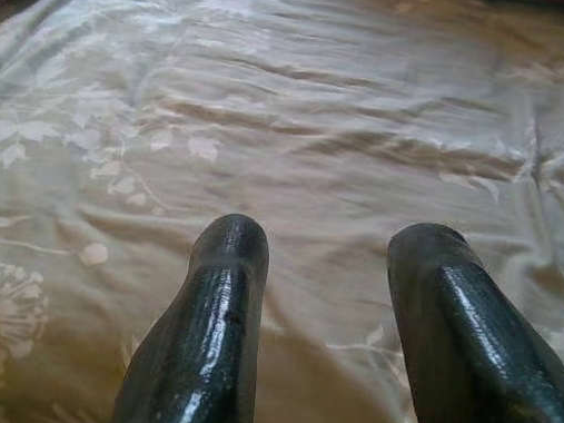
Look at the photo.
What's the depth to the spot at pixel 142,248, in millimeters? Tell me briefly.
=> Measured from the camera, the spot at pixel 142,248 is 352mm away.
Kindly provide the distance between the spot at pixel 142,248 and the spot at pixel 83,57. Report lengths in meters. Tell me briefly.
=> The straight-line distance between the spot at pixel 142,248 and the spot at pixel 83,57 is 0.279m.
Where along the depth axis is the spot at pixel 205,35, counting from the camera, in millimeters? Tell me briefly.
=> The spot at pixel 205,35 appears at a camera distance of 569mm.
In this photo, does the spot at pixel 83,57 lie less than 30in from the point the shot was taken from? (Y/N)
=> Y
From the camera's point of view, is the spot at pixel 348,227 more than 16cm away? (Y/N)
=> Y
